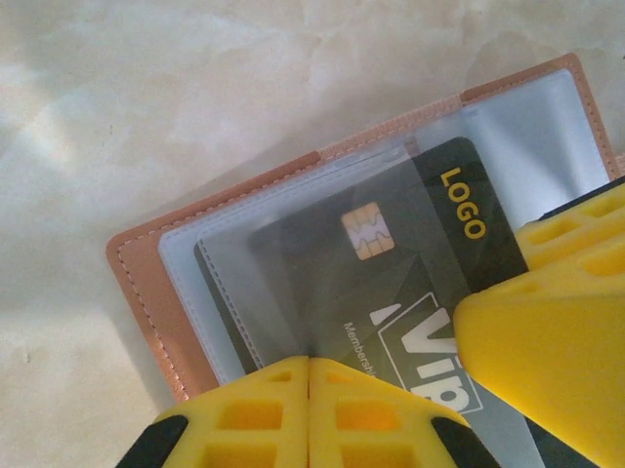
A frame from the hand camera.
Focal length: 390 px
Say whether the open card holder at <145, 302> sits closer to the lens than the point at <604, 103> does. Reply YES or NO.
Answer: YES
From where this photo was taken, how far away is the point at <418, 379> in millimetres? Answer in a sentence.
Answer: The camera is separated from the point at <418, 379> by 87 mm.
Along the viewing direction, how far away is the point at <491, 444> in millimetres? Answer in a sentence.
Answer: In camera coordinates, the point at <491, 444> has a depth of 88 mm.
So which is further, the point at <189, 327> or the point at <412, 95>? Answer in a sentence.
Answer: Of the point at <189, 327> and the point at <412, 95>, the camera is farther from the point at <412, 95>.
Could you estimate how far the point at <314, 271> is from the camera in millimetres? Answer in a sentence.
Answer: The range from the camera to the point at <314, 271> is 91 mm.
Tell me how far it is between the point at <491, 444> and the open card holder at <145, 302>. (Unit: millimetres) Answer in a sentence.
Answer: The vector from the point at <491, 444> to the open card holder at <145, 302> has a length of 89 mm.
